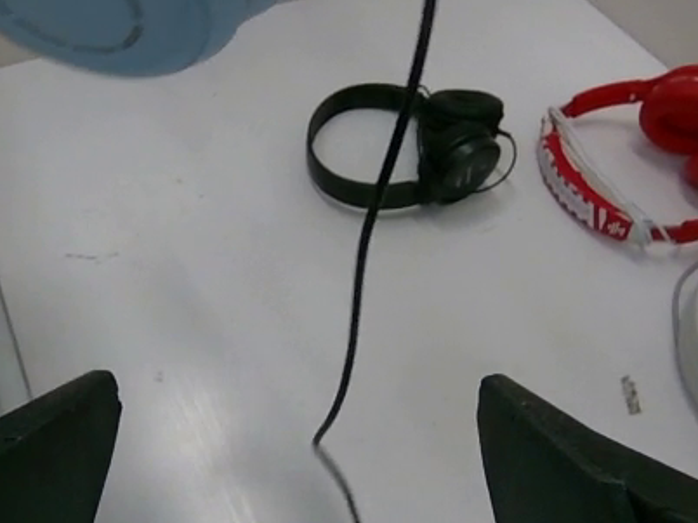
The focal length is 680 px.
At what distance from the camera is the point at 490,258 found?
1.843 feet

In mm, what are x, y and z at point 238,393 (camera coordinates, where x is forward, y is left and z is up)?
(464, 76, -91)

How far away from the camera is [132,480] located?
419 mm

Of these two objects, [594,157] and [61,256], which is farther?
[594,157]

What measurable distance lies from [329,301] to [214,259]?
9.7 cm

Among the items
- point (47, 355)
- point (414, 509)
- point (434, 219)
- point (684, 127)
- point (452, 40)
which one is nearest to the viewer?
point (414, 509)

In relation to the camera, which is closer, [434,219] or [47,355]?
[47,355]

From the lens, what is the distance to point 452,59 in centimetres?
72.6

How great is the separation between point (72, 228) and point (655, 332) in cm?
46.6

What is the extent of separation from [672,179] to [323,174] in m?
0.33

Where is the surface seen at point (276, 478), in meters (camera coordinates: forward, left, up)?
(0.429, 0.046, -0.139)

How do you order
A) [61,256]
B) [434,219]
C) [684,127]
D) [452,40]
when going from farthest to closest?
[452,40]
[684,127]
[434,219]
[61,256]

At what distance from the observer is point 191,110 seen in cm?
63.9

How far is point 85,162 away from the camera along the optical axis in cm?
58.6

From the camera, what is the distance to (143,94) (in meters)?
0.65

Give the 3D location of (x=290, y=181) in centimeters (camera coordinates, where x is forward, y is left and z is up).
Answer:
(59.4, 5.1, 6.8)

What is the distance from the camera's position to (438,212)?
58.8 centimetres

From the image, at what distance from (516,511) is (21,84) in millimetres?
658

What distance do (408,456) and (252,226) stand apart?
22.6cm

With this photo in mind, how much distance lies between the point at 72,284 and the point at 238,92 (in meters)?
0.26

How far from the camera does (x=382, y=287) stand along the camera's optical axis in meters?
0.53

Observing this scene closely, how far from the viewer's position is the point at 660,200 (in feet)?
2.04

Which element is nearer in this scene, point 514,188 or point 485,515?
point 485,515
